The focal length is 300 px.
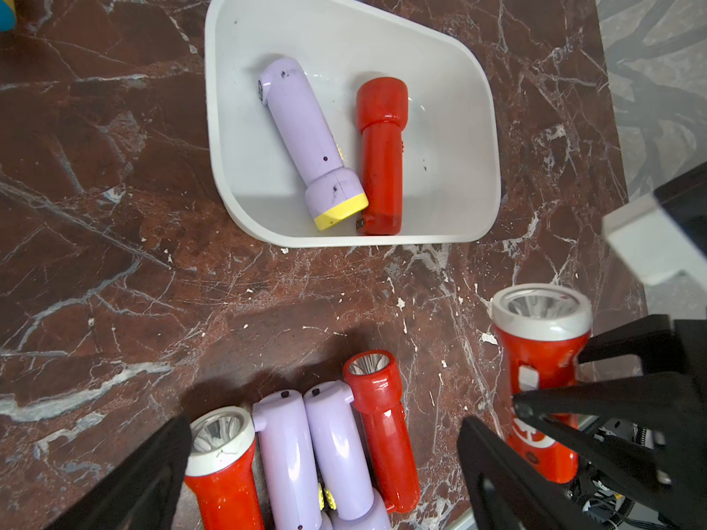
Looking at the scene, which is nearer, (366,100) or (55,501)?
(55,501)

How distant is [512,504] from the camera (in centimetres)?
7.3

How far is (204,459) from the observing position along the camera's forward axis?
0.165 metres

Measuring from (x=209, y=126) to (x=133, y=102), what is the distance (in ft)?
0.291

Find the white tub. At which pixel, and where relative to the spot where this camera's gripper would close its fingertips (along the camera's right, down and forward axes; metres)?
[475, 138], offset (0.123, -0.162, 0.199)

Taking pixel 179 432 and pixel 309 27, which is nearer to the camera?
pixel 179 432

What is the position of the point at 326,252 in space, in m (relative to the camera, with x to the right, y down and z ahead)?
(-0.025, -0.010, 0.263)

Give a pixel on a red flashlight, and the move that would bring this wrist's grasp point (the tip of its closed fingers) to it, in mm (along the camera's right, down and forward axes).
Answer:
(541, 362), offset (116, 2, 87)

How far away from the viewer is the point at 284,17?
195 mm

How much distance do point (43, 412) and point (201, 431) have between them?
0.092 meters

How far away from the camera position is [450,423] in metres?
0.324

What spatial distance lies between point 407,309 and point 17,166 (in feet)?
1.020

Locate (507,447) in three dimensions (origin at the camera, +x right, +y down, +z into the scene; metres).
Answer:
(0.039, 0.044, 0.081)

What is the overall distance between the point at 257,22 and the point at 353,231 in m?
0.162

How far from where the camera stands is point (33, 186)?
0.163 m

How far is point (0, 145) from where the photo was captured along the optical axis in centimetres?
15.6

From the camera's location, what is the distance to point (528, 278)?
1.339 ft

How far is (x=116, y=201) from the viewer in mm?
185

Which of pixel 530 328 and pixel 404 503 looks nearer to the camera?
pixel 530 328
